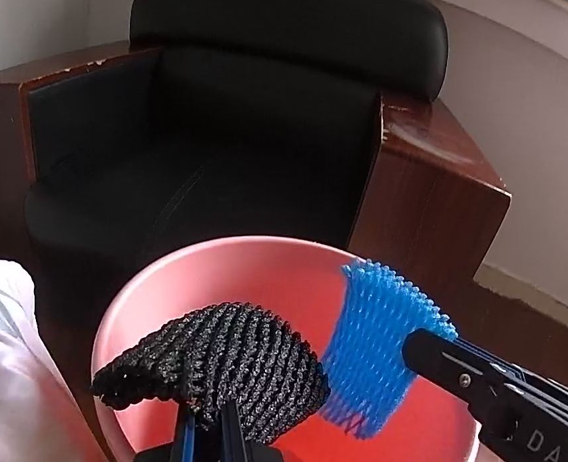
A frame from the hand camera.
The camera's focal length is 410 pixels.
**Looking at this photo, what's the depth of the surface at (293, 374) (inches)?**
I'd say 6.0 in.

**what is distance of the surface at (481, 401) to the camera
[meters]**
I'd say 0.110 m.

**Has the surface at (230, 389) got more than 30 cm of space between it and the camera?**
No

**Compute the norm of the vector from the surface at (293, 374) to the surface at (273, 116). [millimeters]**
About 836 mm apart.

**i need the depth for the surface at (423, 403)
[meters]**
The surface at (423, 403) sits about 0.241 m away.

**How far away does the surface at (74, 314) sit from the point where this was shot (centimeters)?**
The camera is 70.5 cm from the surface at (74, 314).

